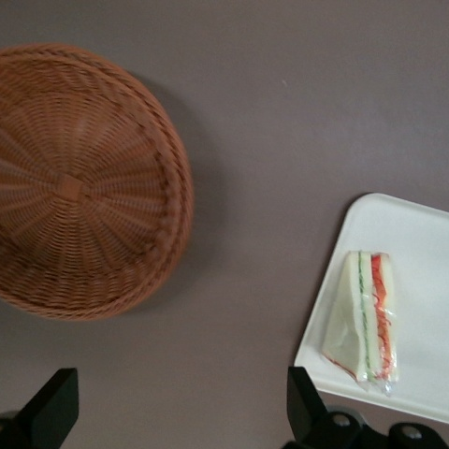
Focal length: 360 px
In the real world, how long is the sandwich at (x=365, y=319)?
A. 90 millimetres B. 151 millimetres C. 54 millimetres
B.
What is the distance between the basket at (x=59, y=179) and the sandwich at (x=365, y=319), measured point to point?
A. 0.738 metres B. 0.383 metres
B.
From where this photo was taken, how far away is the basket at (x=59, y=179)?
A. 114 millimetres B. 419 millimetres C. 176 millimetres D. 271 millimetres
B.
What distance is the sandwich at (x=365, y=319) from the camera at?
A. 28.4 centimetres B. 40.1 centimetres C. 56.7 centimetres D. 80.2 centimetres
B.
